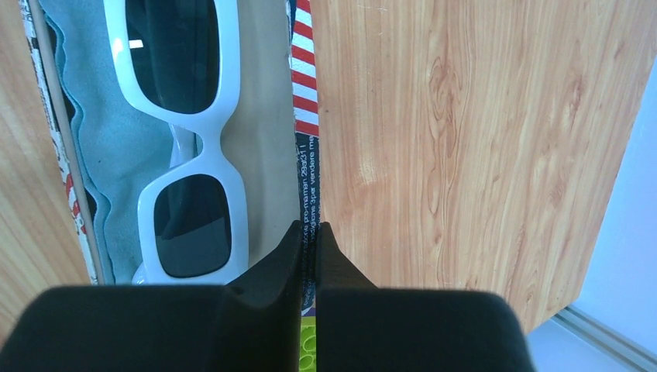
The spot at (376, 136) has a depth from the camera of 0.234 meters.
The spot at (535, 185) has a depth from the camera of 0.362 meters.
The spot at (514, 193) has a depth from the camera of 0.346 meters.
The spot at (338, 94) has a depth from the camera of 0.208 meters.
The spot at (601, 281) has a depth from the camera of 0.522 meters.
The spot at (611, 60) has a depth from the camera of 0.346 meters.
